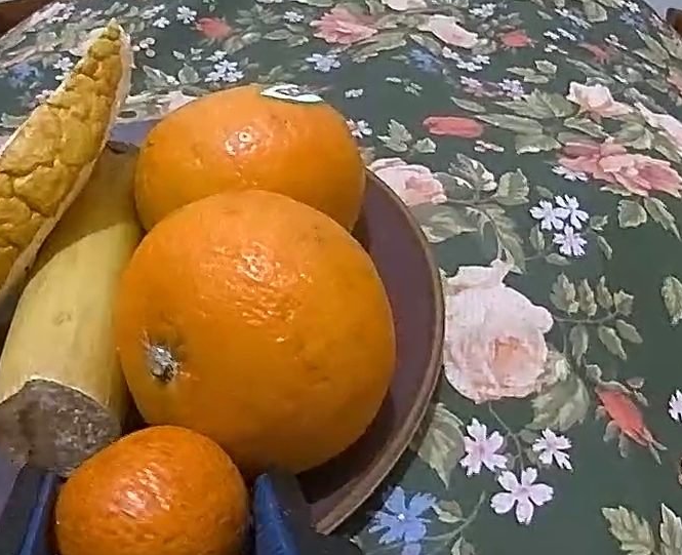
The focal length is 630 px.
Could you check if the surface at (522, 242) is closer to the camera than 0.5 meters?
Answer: Yep
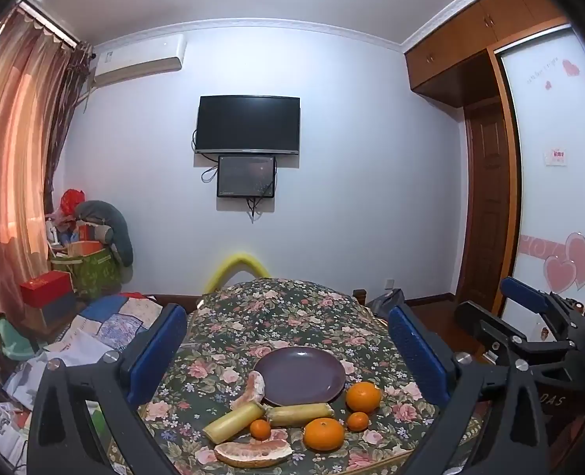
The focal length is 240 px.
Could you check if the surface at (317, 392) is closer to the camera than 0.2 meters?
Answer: Nope
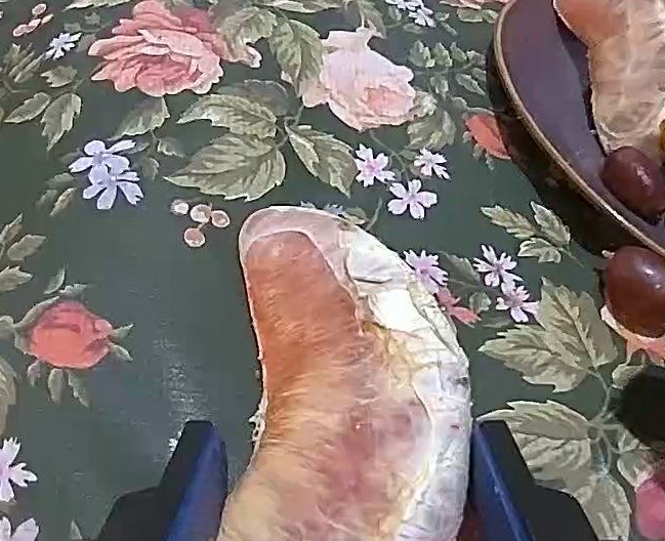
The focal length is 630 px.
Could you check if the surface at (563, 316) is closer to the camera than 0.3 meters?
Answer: Yep
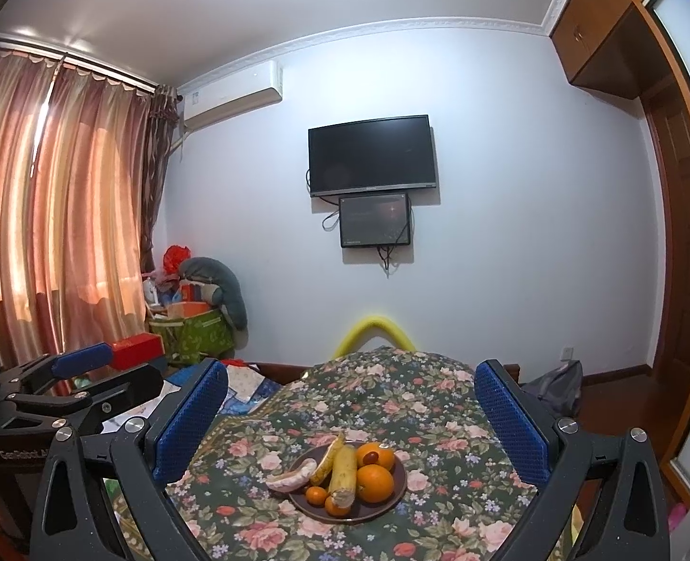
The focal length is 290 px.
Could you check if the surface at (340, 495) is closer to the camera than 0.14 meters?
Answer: Nope
